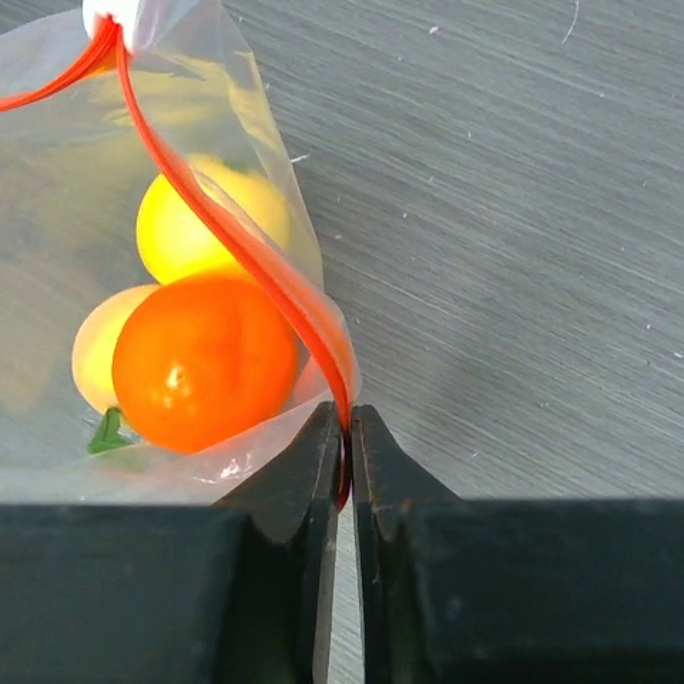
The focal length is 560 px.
Fingertips to the yellow fruit near column 178, row 248: how far? (Unit: centimetres) Tell me briefly.
The distance from the fingertips to the yellow fruit near column 178, row 248 is 13.4 cm.

